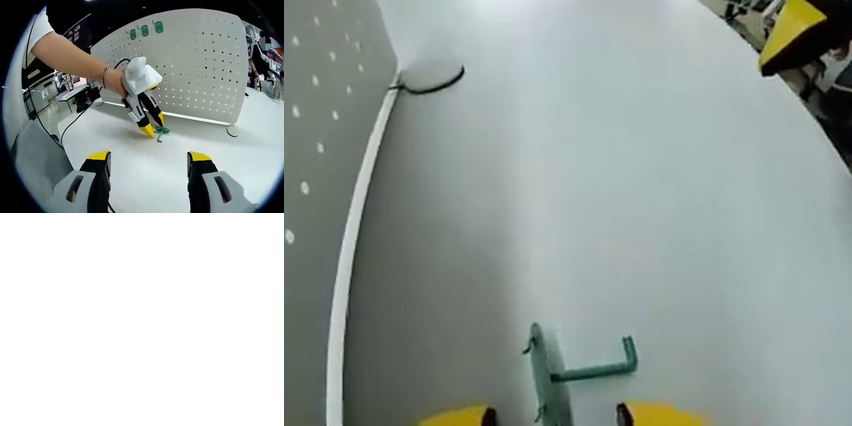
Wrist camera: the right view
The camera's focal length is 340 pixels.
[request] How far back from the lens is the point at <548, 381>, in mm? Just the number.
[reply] 119
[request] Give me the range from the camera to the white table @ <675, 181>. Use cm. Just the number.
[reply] 18.3
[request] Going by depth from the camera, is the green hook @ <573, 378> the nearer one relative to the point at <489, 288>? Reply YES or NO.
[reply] YES
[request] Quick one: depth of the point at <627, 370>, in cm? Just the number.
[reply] 12.5
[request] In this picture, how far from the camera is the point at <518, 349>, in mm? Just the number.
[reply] 130
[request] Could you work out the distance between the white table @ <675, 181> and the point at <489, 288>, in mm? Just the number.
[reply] 116
